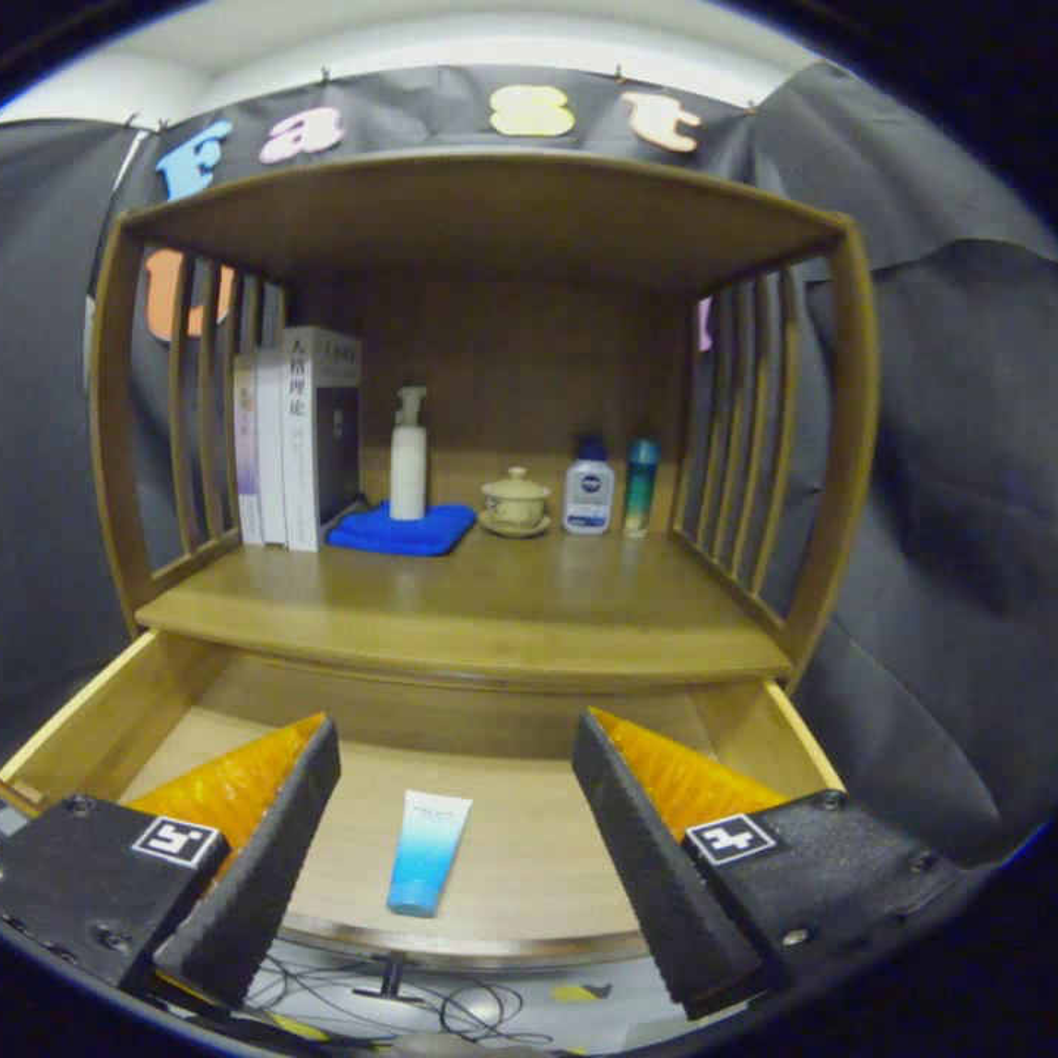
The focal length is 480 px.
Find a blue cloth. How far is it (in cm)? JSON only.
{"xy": [368, 531], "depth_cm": 52.8}
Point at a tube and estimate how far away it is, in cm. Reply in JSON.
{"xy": [432, 813], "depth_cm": 29.4}
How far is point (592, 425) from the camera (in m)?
0.589
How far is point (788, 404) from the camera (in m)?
0.316
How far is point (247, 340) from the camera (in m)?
0.457
